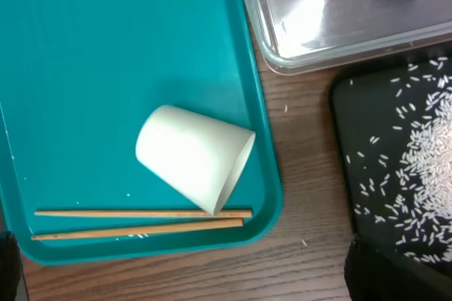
With the gripper camera view in mind, would the white cup at (192, 148) be narrower than 1 inch? Yes or no? no
Down or up: in the picture, where is the chopstick at (230, 222) compared with the white cup at (192, 148)? down
